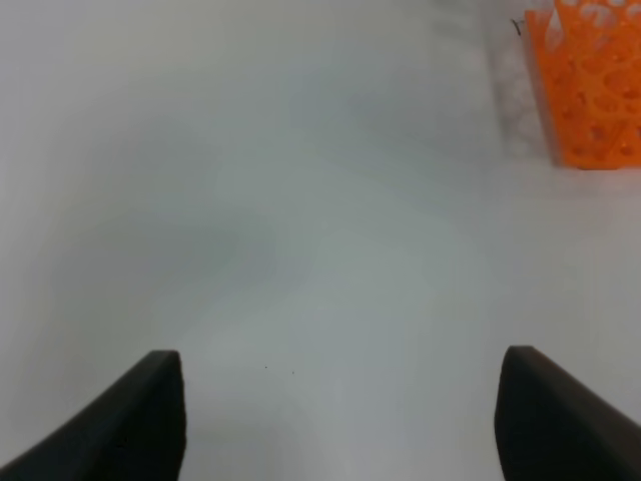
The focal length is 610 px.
farther target (the spot at (x=383, y=128), the spot at (x=483, y=403)): spot at (x=383, y=128)
depth reading for the spot at (x=403, y=93) (centimetres): 45.4
the spot at (x=304, y=356)/the spot at (x=174, y=156) closer to camera: spot at (x=304, y=356)
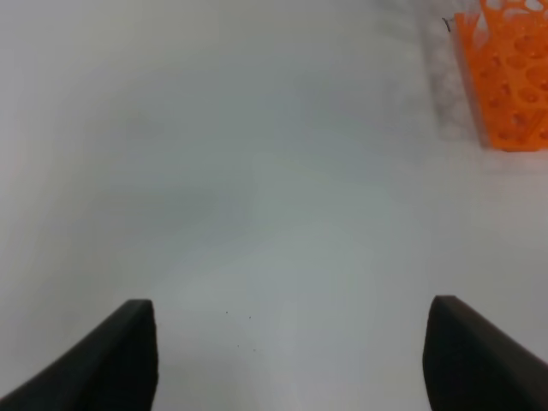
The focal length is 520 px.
farther target (the spot at (x=175, y=291), the spot at (x=189, y=30)): spot at (x=189, y=30)
depth reading for the spot at (x=343, y=149) (centimetres): 42.2
the spot at (x=443, y=45)/the spot at (x=219, y=184) closer to camera: spot at (x=219, y=184)
